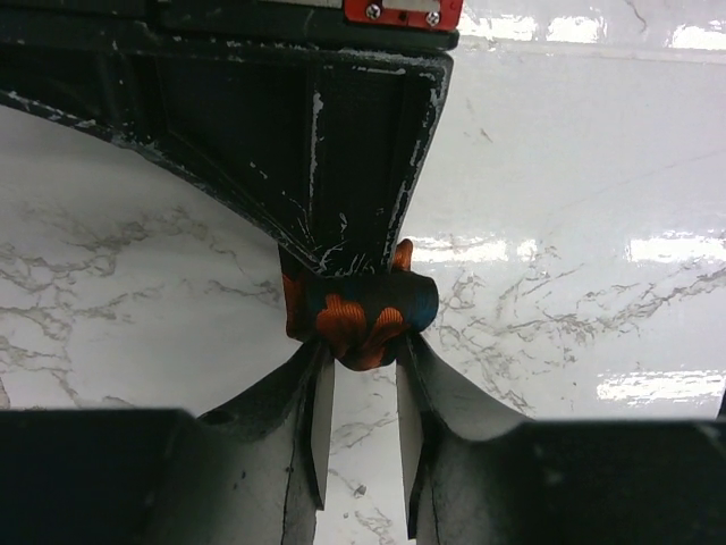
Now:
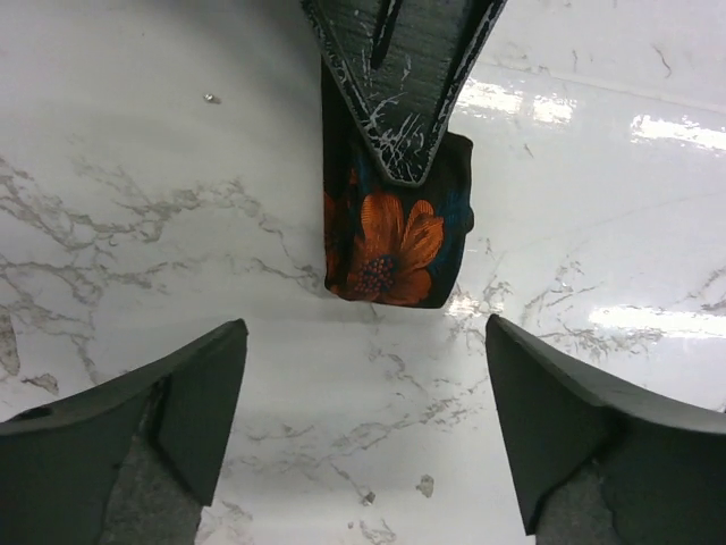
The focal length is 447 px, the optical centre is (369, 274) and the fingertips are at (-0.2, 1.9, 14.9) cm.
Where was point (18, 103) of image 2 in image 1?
out of view
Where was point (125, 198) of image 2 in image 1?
[73, 237]
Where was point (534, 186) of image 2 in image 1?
[497, 173]
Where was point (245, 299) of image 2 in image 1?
[209, 320]
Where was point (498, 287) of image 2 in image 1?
[468, 282]
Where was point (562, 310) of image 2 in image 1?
[540, 297]
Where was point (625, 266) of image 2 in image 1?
[607, 245]
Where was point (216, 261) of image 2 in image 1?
[174, 287]
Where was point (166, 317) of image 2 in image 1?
[136, 344]
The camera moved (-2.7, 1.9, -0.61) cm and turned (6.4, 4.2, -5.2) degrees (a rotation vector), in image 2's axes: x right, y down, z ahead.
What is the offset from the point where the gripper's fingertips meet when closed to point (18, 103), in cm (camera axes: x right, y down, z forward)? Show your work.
In image 1: out of view, so can't triangulate
Depth ~ 13.4 cm
Right of the camera ~ -10.7 cm
Down from the camera ~ -5.2 cm
Offset = (right, down, depth) - fingertips = (-10.7, -5.2, 13.4) - (-0.2, 1.9, 14.9) = (-10.5, -7.1, -1.5) cm
Would closing now pinch that exact spot? no
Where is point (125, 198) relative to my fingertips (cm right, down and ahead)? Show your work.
In image 1: (73, 237)
Lens distortion: small
Corrected for the turn = (73, 237) rotated by (-6.4, -4.2, 5.2) degrees = (28, 257)
Shift in x = 28 - 125 = -97 px
Pixels from centre = 28 - 369 = -341 px
Depth = (focal length * move right - pixels from centre * move ahead) / shift = (447 * (-2.7) - (-341) * (-0.61)) / (-97) = (-1206.9 - 208.01) / (-97) = -1414.91 / (-97) = 14.6 cm
Right of the camera = (x - centre x) * depth / focal length = (125 - 369) * 14.6 / 447 = -8.0 cm
Down from the camera = (y - centre y) * depth / focal length = (198 - 274) * 14.6 / 447 = -2.5 cm
Offset = (right, down, depth) - fingertips = (-8.0, -2.5, 14.6) - (-0.2, 1.9, 14.9) = (-7.8, -4.4, -0.3) cm
Would closing now pinch that exact spot? no
